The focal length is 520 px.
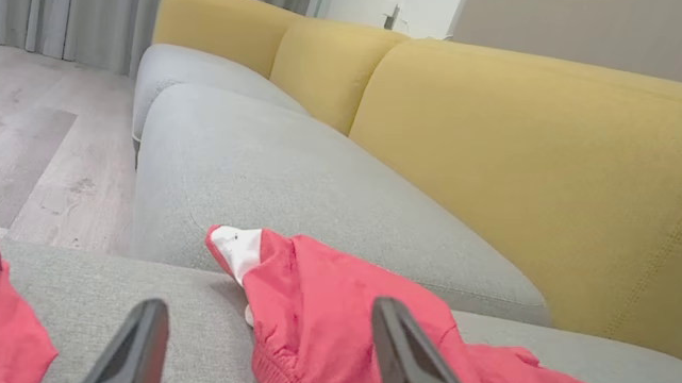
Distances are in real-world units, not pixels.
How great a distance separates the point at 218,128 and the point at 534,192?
1.869 ft

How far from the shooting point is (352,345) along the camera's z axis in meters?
0.257

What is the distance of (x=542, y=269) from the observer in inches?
34.02

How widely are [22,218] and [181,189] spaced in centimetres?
66.0

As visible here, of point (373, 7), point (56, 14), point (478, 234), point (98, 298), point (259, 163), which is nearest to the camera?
point (98, 298)

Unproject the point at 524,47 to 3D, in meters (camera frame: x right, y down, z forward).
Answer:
(0.499, -0.391, 1.595)

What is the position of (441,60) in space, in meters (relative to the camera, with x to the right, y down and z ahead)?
(0.238, -0.315, 1.382)

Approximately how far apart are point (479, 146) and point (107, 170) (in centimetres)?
110.2

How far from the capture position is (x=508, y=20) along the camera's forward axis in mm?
1696

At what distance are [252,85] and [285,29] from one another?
91.2cm

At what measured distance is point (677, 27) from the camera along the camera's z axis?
46.62 inches

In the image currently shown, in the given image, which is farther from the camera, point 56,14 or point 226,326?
point 56,14

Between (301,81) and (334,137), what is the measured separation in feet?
3.139

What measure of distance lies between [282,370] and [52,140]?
172.9 centimetres

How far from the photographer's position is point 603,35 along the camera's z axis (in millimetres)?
1352

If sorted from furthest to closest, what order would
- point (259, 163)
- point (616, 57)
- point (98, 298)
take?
point (616, 57) → point (259, 163) → point (98, 298)

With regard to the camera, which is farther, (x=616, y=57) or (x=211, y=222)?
(x=616, y=57)

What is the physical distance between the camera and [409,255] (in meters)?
0.687

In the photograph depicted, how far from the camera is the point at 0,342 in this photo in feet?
0.615

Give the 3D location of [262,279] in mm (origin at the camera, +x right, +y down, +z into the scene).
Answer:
(-49, 55, 321)

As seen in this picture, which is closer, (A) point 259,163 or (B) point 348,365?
(B) point 348,365

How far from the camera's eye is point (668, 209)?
74.0cm

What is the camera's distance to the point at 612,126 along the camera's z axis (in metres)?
0.858
